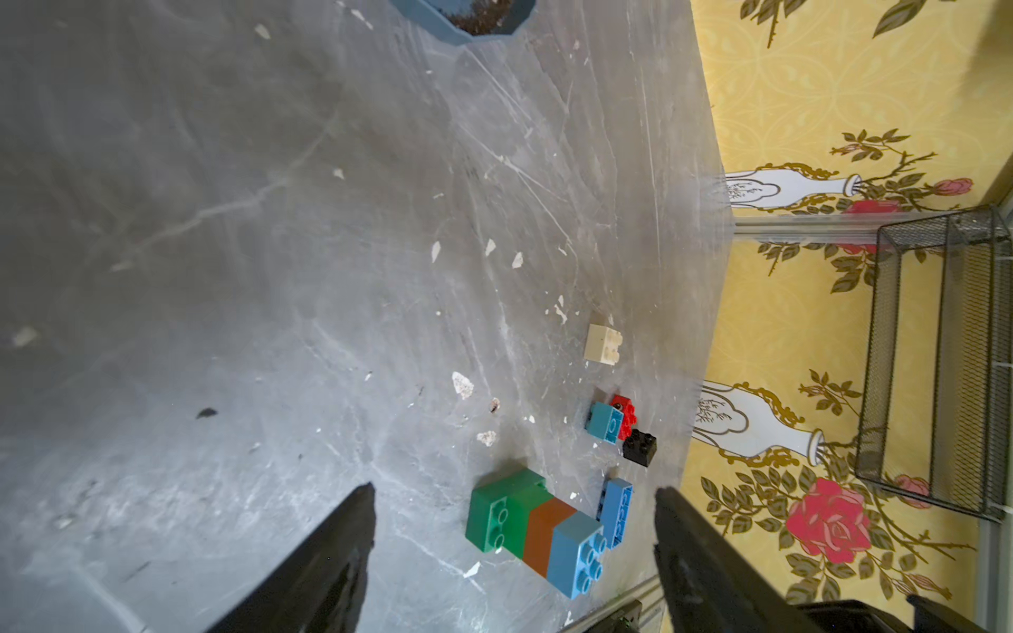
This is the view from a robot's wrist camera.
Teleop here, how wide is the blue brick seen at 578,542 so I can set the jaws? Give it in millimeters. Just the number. 29
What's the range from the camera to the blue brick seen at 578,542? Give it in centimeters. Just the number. 21.1
